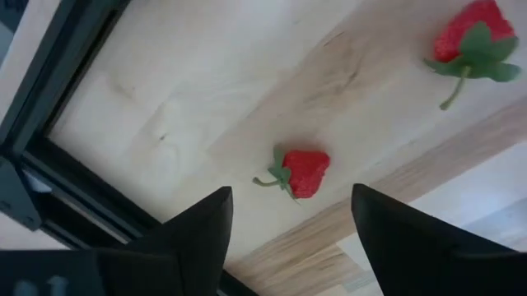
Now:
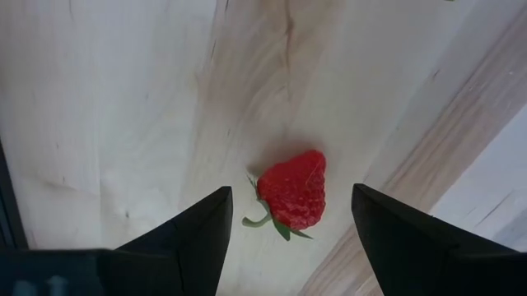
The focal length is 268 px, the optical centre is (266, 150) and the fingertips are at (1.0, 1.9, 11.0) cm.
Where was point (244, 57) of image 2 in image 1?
[318, 77]
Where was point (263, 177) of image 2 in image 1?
[291, 154]
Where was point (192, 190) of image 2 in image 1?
[227, 141]
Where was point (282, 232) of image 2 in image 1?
[289, 193]
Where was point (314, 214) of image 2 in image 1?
[311, 191]
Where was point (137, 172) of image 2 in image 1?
[195, 110]
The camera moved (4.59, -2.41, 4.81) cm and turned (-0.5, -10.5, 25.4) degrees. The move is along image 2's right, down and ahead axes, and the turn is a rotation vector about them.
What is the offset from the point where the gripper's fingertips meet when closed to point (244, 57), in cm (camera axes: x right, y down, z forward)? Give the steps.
Match in image 1: (318, 77)
Lens distortion: small
Without the rotation = (318, 77) rotated by (0.5, 10.5, -25.4) degrees = (330, 44)
Disparity in x = 330 - 244 = 86 px
Pixels from centre = 330 - 266 = 64 px
Depth = (focal length * move right - pixels from centre * move ahead) / disparity = (268 * 4.59 - 64 * 4.81) / 86 = (1230.12 - 307.84) / 86 = 922.28 / 86 = 10.7 cm
Right of the camera = (x - centre x) * depth / focal length = (244 - 266) * 10.7 / 268 = -0.9 cm
Down from the camera = (y - centre y) * depth / focal length = (57 - 150) * 10.7 / 268 = -3.7 cm
From the fingertips = (right, down, depth) - fingertips = (-0.9, -3.7, 10.7) - (1.0, 1.9, 11.0) = (-1.9, -5.6, -0.3) cm
If I closed now, would that point be between the fingertips? no
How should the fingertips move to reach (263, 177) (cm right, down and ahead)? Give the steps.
Match in image 1: (291, 154)
Lens distortion: small
Without the rotation = (291, 154) rotated by (0.5, 10.5, -25.4) degrees = (339, 129)
Disparity in x = 339 - 263 = 76 px
Pixels from centre = 339 - 266 = 73 px
Depth = (focal length * move right - pixels from centre * move ahead) / disparity = (268 * 4.59 - 73 * 4.81) / 76 = (1230.12 - 351.13) / 76 = 878.99 / 76 = 11.6 cm
Right of the camera = (x - centre x) * depth / focal length = (263 - 266) * 11.6 / 268 = -0.1 cm
Down from the camera = (y - centre y) * depth / focal length = (177 - 150) * 11.6 / 268 = 1.2 cm
From the fingertips = (right, down, depth) - fingertips = (-0.1, 1.2, 11.6) - (1.0, 1.9, 11.0) = (-1.1, -0.7, 0.6) cm
If I closed now, would that point be between the fingertips? maybe
